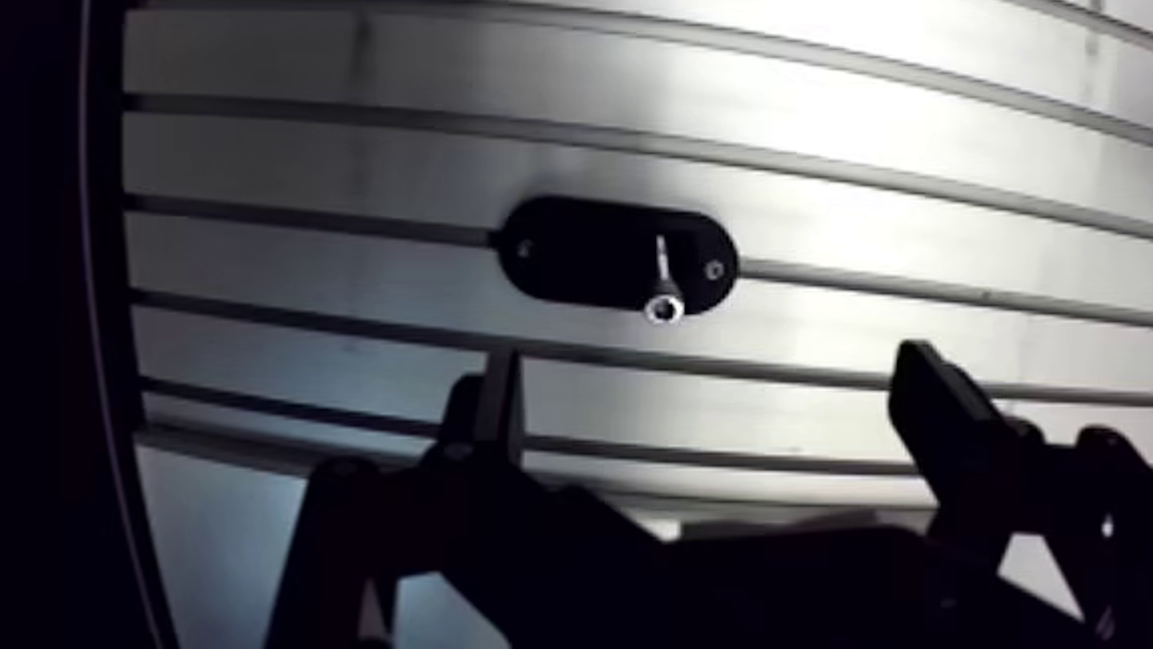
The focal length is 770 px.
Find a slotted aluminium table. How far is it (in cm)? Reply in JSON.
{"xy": [373, 137], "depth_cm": 32.4}
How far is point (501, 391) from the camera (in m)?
0.146
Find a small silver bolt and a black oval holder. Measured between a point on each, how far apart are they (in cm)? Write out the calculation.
Small silver bolt: pixel (667, 281), depth ≈ 29.8 cm
Black oval holder: pixel (569, 251), depth ≈ 32.1 cm
Gap in the image plane ≈ 4.0 cm
Depth gap = 32.1 - 29.8 = 2.3 cm
Straight-line distance = sqrt(gap in the image plane^2 + depth gap^2) = sqrt(4.0^2 + 2.3^2) = 4.6 cm
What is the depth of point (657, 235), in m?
0.325
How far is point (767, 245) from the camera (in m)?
0.338
